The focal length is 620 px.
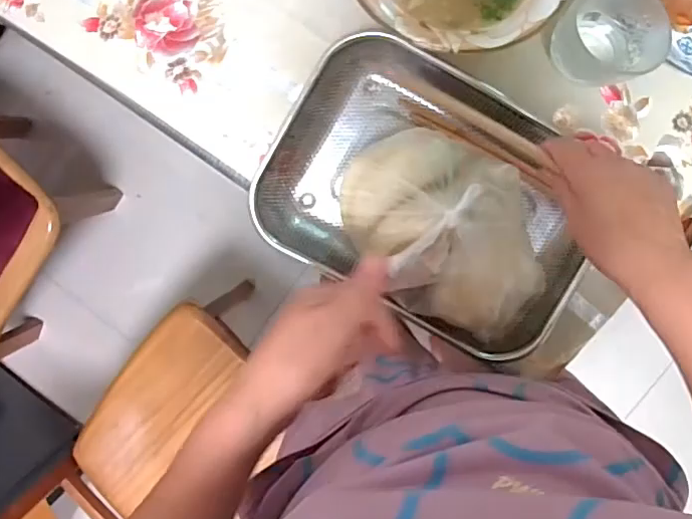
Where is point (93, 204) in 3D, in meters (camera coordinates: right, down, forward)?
(-0.573, -0.142, 1.326)

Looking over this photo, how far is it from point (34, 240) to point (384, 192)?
683 millimetres

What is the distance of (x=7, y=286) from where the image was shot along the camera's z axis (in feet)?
3.026

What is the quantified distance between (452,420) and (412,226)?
0.573 feet

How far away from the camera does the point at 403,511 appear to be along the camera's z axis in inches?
10.06

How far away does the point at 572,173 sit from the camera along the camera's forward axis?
0.403 m

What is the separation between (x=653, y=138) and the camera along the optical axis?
0.540 m

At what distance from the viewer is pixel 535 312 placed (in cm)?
55.9

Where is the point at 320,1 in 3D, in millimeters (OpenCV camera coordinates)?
(-28, -251, 559)

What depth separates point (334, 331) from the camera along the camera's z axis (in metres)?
0.380

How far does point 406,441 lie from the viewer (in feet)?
1.067

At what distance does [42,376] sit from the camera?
131.7 centimetres

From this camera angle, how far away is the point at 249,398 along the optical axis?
348mm

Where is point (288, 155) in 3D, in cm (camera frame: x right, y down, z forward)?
(-5.2, -9.5, 55.4)
